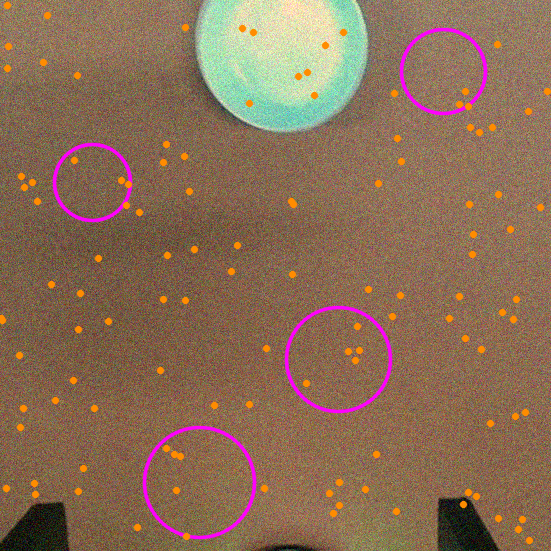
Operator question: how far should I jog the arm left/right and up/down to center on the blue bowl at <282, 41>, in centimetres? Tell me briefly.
Correction is 0.4 cm to the right and 20.4 cm up.
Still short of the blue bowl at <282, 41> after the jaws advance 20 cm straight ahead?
yep
